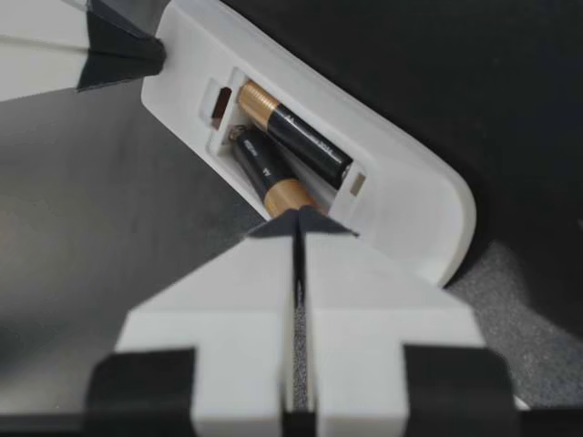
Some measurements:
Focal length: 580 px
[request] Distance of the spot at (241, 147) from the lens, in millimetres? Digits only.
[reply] 190
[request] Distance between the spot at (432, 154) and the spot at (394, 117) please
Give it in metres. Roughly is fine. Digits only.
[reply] 0.02
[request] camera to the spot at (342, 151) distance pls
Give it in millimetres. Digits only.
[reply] 165
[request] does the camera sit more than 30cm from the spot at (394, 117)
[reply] Nope.
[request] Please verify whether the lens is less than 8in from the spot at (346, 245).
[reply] Yep.
